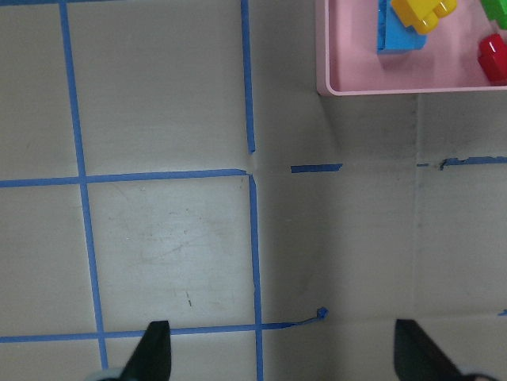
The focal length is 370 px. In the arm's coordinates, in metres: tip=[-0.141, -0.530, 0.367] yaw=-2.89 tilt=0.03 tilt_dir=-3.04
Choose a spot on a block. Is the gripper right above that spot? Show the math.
Block: pixel (397, 39)
Spot straight below the gripper: (257, 201)
Error right in the image ≈ 0.181 m
Error up in the image ≈ 0.209 m
Image right, in the arm's axes = (cos(yaw), sin(yaw)) = (cos(-2.89), sin(-2.89)) = (-0.969, -0.249)
Image up, in the arm's axes = (-sin(yaw), cos(yaw)) = (0.249, -0.969)
Move = error right × image right + error up × image up = 0.181 × (-0.969, -0.249) + 0.209 × (0.249, -0.969) = (-0.123, -0.248) m
New position = tip + move = (-0.141, -0.530) + (-0.123, -0.248) = (-0.264, -0.778) m
Length of the move = √((-0.123)² + (-0.248)²) = 0.277 m
Lined up (within 0.02 m)? 0.277 ≥ 0.02, so no
